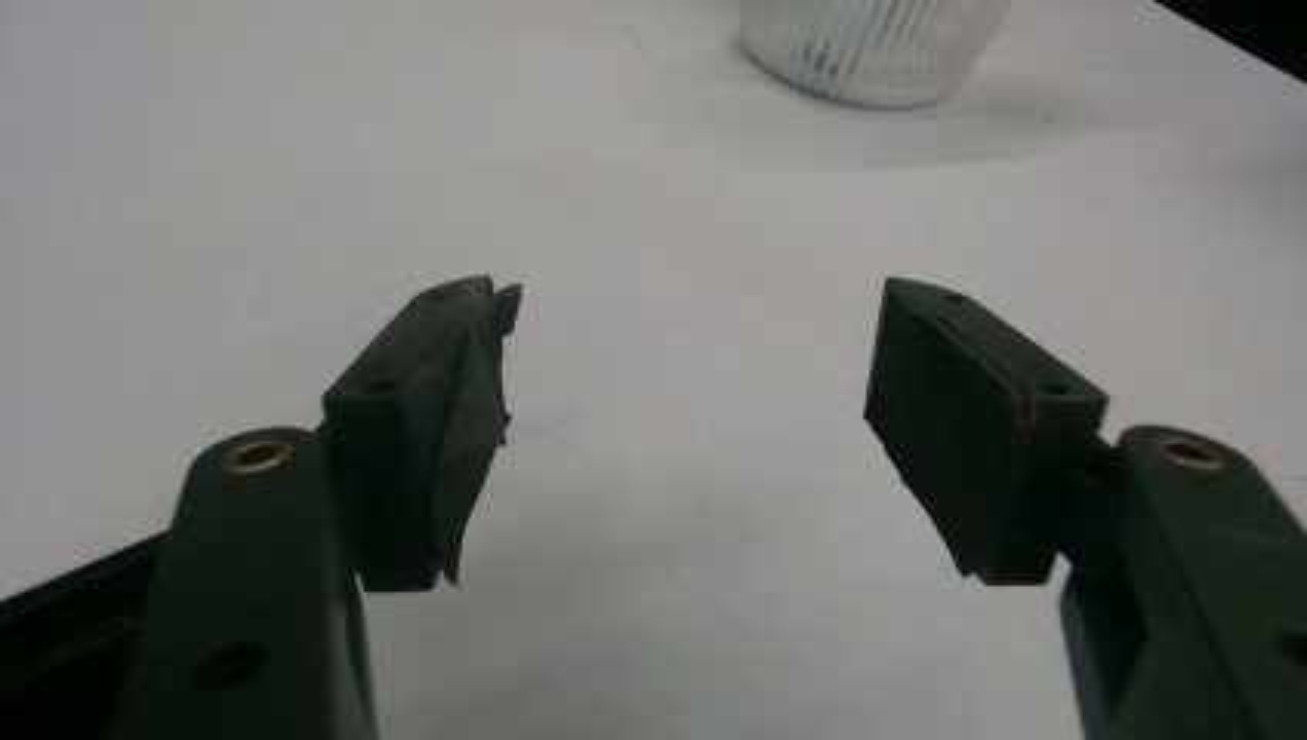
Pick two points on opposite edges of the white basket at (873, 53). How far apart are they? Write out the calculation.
True size: about 11.2 cm
Edges: (750, 53), (978, 53)
Size in pixels = 978 - 750 = 228 px
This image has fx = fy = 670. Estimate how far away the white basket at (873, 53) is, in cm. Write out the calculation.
Depth = focal length * true size / size in pixels = 670 * 11.2 / 228 = 32.9 cm
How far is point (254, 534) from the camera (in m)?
0.06
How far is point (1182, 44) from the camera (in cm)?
51.8
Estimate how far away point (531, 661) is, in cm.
13.1
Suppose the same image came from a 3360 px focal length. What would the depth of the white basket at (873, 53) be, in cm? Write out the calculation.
Depth = focal length * true size / size in pixels = 3360 * 11.2 / 228 = 165.1 cm
